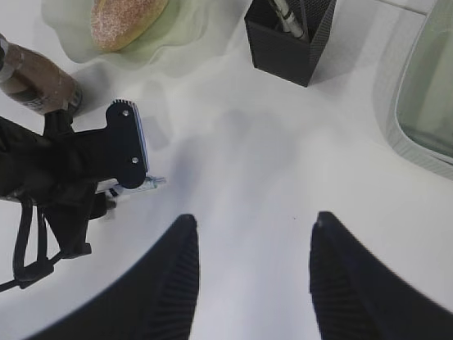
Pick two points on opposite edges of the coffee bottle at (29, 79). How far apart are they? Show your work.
Real span ≈ 5.7 cm
Endpoints: (18, 102), (42, 55)
Span in the image = √((42 − 18)² + (102 − 55)²) = 53 px
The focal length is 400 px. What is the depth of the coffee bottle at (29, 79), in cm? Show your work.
Depth = focal length × real span / span in the image = 400 × 5.7 / 53 = 43.0 cm
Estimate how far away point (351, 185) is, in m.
0.449
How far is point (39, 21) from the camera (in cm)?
54.4
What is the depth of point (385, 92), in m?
0.475
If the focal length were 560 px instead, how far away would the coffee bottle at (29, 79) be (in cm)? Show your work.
Depth = focal length × real span / span in the image = 560 × 5.7 / 53 = 60.2 cm
